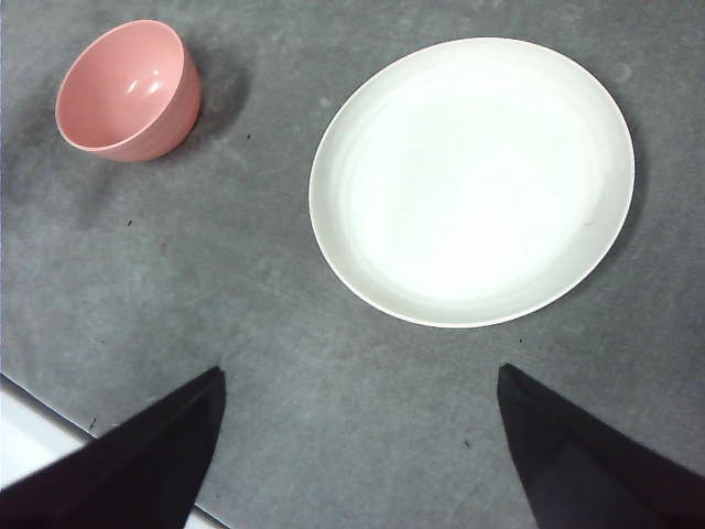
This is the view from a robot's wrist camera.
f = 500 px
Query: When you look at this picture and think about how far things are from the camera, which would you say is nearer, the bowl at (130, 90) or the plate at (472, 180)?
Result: plate
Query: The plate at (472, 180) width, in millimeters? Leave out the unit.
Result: 203
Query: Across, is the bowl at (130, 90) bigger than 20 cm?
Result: Nope
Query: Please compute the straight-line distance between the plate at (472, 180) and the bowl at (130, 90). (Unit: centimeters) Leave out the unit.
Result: 31.3
